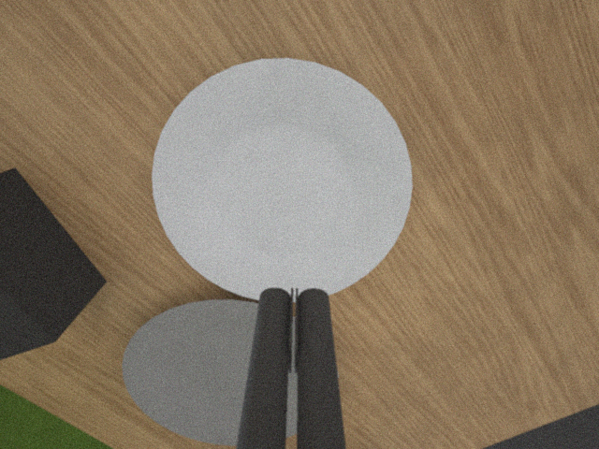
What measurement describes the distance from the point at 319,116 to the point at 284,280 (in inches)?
4.67

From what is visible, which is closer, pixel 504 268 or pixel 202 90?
pixel 202 90

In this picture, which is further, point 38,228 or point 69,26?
point 38,228

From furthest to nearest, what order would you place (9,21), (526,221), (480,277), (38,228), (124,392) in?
(124,392)
(480,277)
(526,221)
(38,228)
(9,21)

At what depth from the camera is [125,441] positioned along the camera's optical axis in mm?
344

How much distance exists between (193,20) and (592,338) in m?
0.400

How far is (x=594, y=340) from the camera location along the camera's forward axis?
28.8 centimetres

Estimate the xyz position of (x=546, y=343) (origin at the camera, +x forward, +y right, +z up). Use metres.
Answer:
(0.289, 0.222, -0.107)

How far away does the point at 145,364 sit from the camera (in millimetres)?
275

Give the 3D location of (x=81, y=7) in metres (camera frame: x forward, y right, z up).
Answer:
(0.171, -0.116, 0.116)

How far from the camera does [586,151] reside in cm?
21.0

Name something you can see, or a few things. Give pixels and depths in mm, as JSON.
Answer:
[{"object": "plate", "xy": [282, 179], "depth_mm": 211}, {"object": "box", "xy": [37, 271], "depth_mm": 199}]

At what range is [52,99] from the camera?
0.191 meters

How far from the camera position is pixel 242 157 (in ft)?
0.671

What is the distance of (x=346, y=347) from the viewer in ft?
0.941

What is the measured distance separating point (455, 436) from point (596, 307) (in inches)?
7.73

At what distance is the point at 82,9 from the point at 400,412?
0.408 metres

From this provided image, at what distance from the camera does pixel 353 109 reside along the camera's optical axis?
185mm
